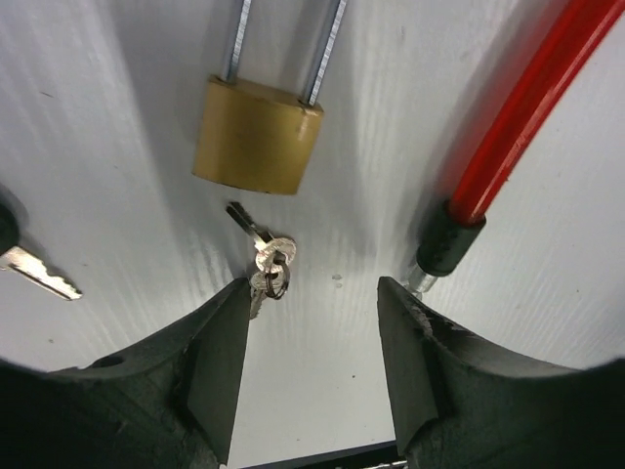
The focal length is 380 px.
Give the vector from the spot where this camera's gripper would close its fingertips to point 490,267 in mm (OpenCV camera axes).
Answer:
(79, -4, 19)

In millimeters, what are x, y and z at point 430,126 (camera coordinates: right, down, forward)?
(34, -33, 117)

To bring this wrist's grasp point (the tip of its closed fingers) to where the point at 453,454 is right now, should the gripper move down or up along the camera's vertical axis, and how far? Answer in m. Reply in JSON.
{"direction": "down", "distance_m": 0.023}

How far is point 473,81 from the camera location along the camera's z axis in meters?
0.109

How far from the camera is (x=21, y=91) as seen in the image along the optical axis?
0.300 ft

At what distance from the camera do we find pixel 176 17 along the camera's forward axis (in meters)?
0.087

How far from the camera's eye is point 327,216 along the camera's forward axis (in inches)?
5.24

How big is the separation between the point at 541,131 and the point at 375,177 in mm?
57

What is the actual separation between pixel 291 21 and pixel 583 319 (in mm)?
224

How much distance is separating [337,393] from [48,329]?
14.9 cm

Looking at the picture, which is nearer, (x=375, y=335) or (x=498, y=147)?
(x=498, y=147)

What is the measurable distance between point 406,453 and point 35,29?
0.137m

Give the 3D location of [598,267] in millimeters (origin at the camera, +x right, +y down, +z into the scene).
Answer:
(136, 16, 183)

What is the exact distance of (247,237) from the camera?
0.133 meters

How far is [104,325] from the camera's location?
15.0 centimetres

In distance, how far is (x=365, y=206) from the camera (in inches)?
5.24

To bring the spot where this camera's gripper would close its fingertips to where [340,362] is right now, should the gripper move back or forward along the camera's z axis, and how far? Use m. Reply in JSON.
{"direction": "forward", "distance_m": 0.050}

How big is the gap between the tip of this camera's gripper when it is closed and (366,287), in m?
0.027

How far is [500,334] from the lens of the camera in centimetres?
20.9

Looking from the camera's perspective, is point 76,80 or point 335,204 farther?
point 335,204

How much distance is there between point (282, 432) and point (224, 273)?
0.153 m

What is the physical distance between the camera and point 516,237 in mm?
158

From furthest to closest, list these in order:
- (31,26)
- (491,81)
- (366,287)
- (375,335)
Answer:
(375,335), (366,287), (491,81), (31,26)

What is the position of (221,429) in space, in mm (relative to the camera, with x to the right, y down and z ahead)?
(-27, 54, 104)

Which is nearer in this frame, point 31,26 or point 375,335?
point 31,26

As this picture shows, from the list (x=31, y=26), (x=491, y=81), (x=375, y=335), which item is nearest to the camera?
(x=31, y=26)
